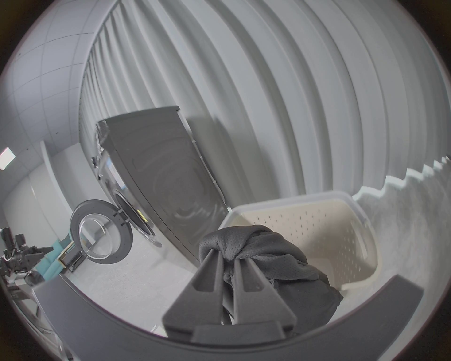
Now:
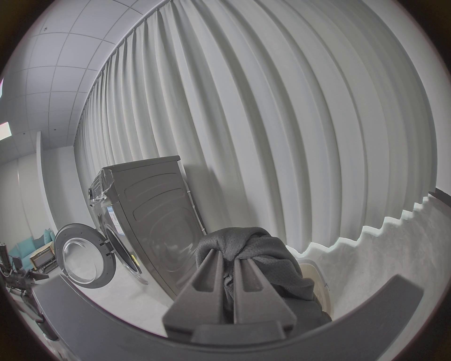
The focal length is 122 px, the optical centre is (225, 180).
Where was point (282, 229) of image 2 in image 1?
[299, 173]
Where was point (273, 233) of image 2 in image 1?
[290, 178]
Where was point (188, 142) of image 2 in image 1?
[187, 93]
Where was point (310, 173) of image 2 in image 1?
[325, 107]
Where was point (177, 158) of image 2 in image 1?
[176, 108]
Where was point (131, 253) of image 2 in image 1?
[136, 207]
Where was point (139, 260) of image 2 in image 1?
[146, 215]
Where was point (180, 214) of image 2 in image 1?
[186, 164]
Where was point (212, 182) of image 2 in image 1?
[218, 131]
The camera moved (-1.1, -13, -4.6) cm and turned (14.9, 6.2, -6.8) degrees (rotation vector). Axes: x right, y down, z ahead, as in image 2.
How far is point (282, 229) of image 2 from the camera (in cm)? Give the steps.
Match in image 1: (299, 173)
Lens distortion: too large to triangulate
Estimated depth ~ 72.7 cm
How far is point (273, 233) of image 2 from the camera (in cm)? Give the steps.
Match in image 1: (290, 178)
Lens distortion: too large to triangulate
Estimated depth ~ 71.5 cm
